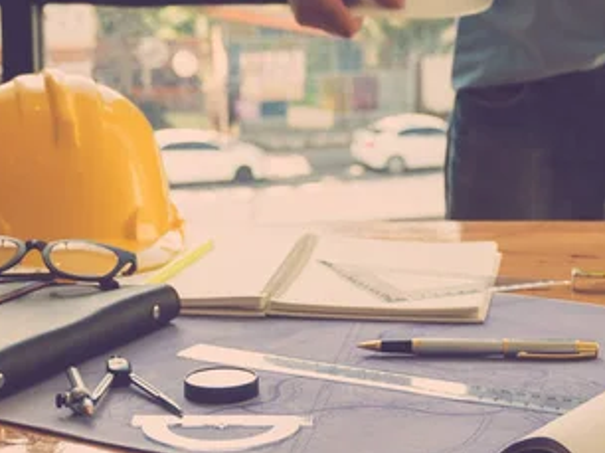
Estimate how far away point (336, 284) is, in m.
1.14
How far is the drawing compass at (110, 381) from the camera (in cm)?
83.2
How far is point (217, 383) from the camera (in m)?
0.82
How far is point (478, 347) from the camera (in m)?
0.92
